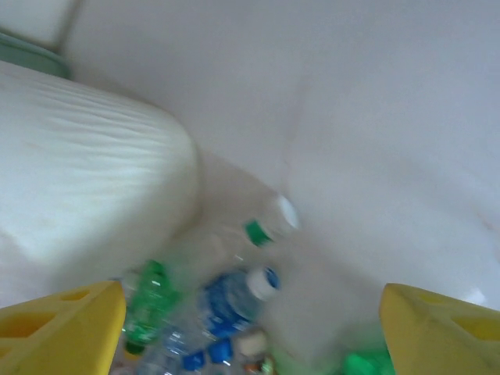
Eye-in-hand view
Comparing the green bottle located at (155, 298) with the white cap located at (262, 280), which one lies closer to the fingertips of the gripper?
The white cap
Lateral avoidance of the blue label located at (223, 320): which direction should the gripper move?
Right
